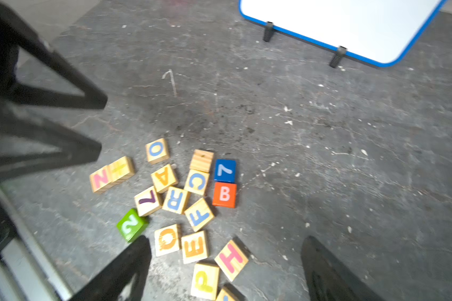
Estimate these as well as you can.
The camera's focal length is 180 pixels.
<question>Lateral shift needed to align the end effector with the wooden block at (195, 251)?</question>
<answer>4.4 cm to the left</answer>
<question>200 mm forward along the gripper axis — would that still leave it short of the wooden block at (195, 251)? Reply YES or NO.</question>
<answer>NO</answer>
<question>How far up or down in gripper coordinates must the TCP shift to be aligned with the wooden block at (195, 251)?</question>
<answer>12.6 cm down</answer>
